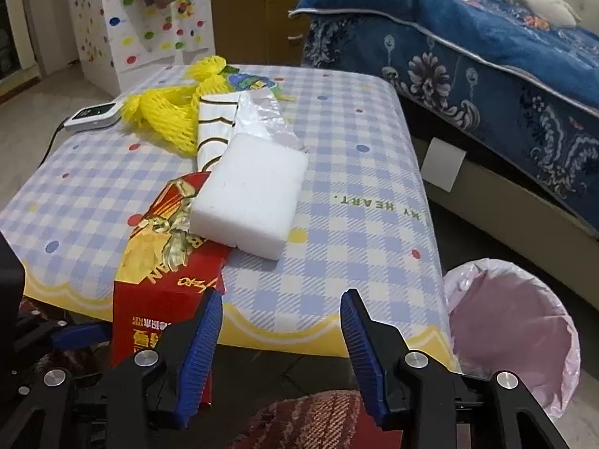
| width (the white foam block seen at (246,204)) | 67 mm. |
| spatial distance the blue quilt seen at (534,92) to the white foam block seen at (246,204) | 522 mm. |
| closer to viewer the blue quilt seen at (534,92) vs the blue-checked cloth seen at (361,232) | The blue-checked cloth. |
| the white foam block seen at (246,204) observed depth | 222 mm. |
